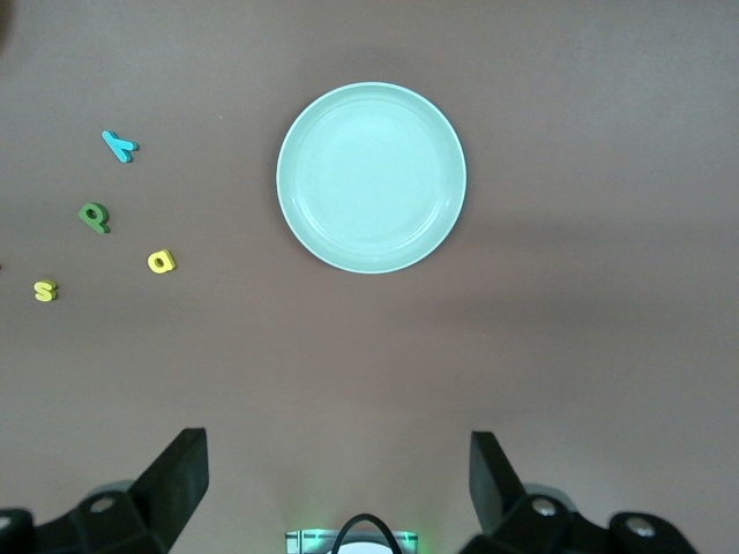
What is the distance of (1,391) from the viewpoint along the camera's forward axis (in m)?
0.571

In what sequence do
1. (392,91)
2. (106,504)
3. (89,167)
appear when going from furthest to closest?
(89,167), (392,91), (106,504)

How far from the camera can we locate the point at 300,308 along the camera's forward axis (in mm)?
542

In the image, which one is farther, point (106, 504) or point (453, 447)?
point (453, 447)

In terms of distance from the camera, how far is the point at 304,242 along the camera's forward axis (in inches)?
19.24

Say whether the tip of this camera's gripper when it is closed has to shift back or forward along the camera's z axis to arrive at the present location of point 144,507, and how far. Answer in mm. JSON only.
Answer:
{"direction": "back", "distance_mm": 51}

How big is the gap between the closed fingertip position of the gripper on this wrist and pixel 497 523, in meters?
0.065

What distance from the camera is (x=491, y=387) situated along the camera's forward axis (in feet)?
1.915

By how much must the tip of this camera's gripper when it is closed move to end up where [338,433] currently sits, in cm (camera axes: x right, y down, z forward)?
(-3.5, 14.9, 44.0)

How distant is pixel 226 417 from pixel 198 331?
128 millimetres

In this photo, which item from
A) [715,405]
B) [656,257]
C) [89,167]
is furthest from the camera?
[715,405]

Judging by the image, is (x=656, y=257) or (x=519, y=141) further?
(x=656, y=257)

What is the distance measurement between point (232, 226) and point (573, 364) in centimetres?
45.6

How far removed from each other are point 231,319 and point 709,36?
23.68 inches

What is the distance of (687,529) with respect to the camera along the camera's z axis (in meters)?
0.674

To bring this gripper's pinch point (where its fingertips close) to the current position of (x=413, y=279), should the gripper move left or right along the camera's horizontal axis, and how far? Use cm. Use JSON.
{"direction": "right", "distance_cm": 6.0}

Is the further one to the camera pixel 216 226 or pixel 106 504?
pixel 216 226

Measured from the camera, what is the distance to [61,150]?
474 millimetres

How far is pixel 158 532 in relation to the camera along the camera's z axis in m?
0.116

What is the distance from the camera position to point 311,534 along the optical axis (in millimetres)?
664

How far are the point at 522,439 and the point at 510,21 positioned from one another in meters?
0.512

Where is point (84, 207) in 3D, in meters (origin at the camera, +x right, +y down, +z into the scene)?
(-0.316, -0.079, 0.487)

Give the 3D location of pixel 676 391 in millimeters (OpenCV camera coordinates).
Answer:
(406, 151, 592)

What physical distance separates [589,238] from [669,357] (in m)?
0.206

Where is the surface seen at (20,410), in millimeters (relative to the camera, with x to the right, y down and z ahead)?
(-463, 173, 582)

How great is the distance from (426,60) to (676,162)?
300 millimetres

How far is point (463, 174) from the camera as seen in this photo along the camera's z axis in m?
0.467
